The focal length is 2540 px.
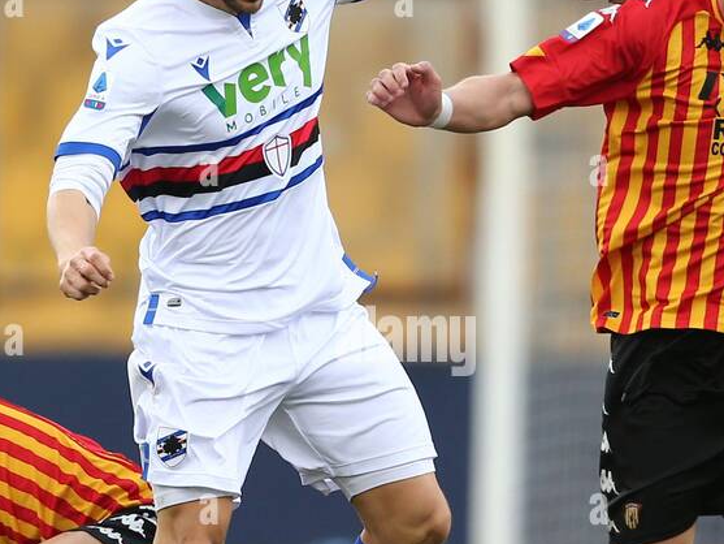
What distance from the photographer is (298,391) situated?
20.3 feet

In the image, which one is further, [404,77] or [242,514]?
[242,514]

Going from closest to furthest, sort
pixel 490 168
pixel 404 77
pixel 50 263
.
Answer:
pixel 404 77
pixel 490 168
pixel 50 263

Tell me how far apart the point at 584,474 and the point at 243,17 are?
7.49 m

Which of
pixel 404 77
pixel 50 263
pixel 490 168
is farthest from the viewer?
pixel 50 263

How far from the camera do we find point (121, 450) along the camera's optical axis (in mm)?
13391

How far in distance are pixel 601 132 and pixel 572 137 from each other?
0.34 metres

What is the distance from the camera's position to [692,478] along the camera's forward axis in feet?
20.0

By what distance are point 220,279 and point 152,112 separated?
18.1 inches

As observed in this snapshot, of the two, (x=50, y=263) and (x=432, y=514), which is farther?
(x=50, y=263)

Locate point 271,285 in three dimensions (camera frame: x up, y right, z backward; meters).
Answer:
(-0.03, -0.22, -6.10)

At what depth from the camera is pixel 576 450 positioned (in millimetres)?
13195

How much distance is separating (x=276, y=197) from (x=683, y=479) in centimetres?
119

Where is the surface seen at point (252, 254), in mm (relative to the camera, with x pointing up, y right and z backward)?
(42, -261, -6098)

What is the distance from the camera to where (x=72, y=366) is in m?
14.1

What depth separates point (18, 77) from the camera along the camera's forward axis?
1631 centimetres

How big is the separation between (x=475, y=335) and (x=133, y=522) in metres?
8.68

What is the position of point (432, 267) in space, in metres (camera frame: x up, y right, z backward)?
(0.03, 0.42, -15.20)

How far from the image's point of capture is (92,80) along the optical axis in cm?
583

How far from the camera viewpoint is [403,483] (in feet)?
20.4

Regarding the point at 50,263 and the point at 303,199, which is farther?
the point at 50,263

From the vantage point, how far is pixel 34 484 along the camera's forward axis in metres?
6.11

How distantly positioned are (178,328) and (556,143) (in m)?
7.68
